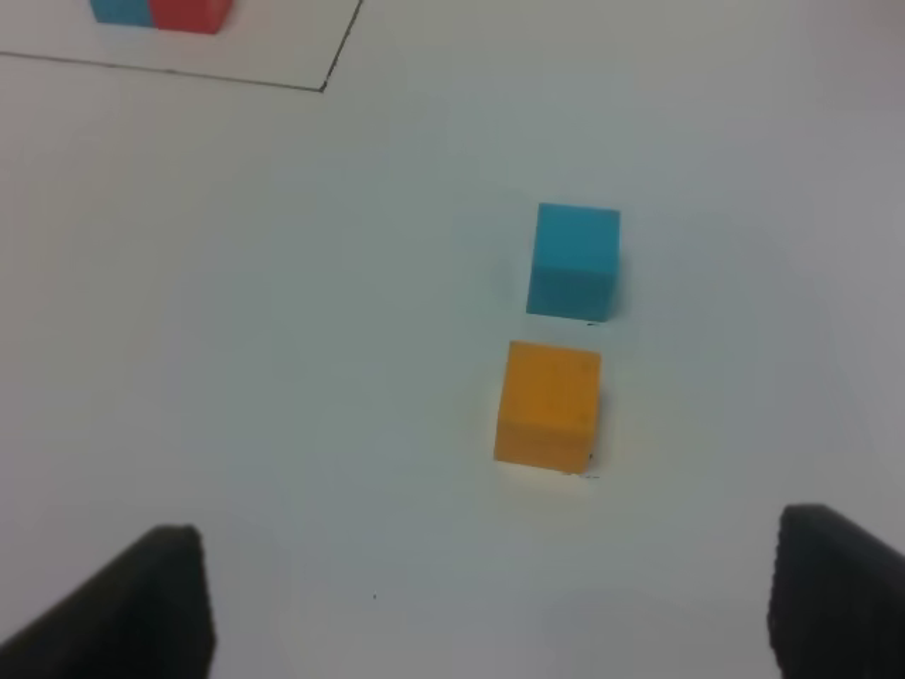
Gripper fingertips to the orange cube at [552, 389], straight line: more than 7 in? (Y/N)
Y
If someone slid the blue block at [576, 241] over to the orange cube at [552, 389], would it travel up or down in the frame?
down
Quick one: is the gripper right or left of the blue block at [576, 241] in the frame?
left
